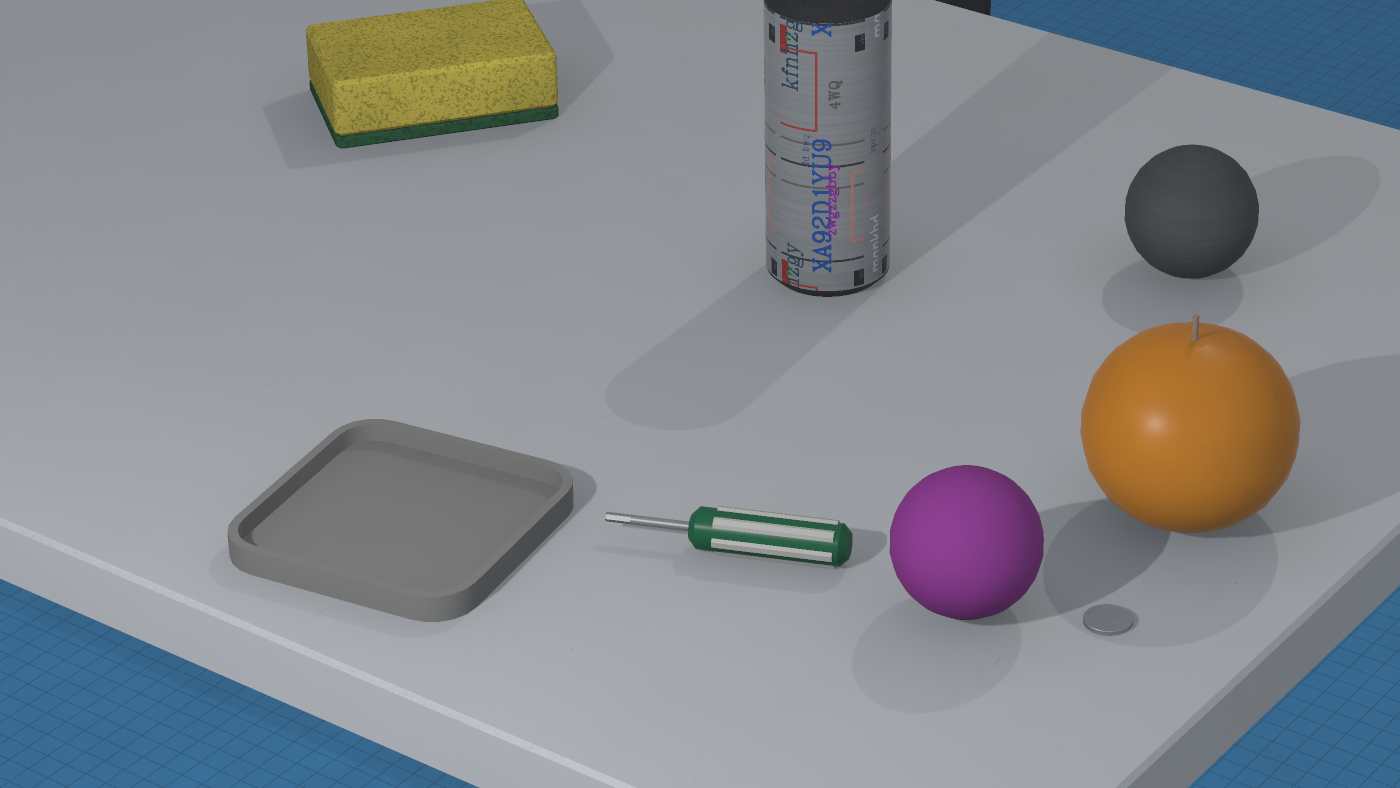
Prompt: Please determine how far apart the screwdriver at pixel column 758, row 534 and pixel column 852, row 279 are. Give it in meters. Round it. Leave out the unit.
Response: 0.2

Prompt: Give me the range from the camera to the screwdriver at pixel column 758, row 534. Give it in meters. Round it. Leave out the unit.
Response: 1.5

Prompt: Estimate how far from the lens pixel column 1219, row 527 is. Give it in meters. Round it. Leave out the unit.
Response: 1.5

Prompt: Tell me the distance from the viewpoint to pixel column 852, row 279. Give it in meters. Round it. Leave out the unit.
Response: 1.6

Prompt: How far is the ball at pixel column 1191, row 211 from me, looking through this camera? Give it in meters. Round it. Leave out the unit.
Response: 1.6

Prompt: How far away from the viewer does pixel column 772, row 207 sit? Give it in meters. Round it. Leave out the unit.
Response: 1.6

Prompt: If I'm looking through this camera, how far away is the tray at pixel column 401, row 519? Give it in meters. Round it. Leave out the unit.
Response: 1.5

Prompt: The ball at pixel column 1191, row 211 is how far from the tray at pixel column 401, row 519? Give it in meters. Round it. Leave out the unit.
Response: 0.4

